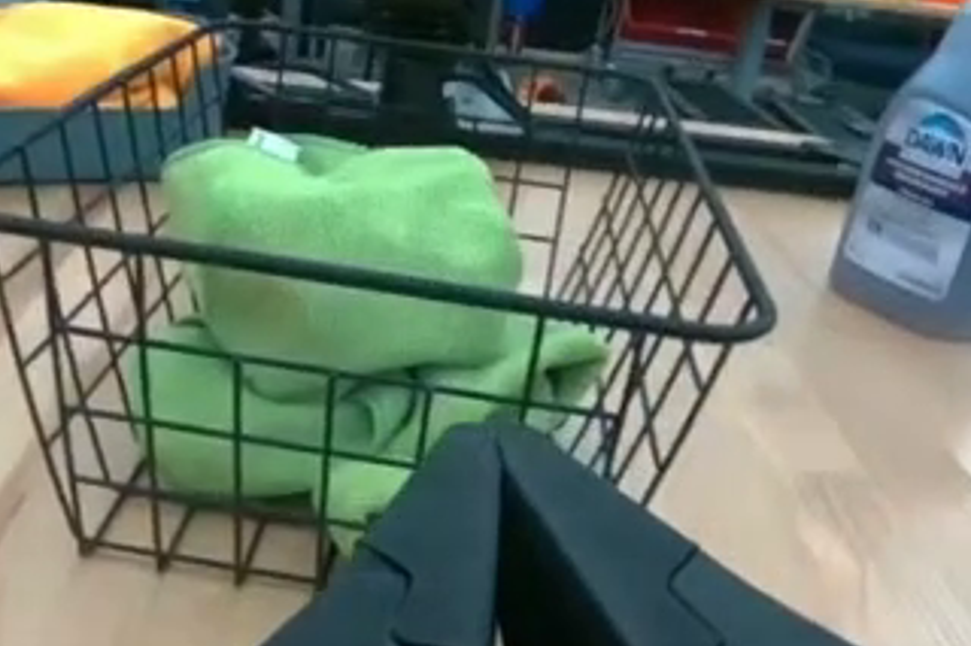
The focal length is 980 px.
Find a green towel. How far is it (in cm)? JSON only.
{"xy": [389, 420], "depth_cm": 32.5}
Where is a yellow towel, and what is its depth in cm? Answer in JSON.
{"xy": [25, 56], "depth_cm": 56.5}
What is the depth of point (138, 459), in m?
0.357
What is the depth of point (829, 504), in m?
0.384
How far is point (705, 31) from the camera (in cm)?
364.0
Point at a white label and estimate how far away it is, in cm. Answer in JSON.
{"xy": [917, 198], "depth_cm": 51.8}
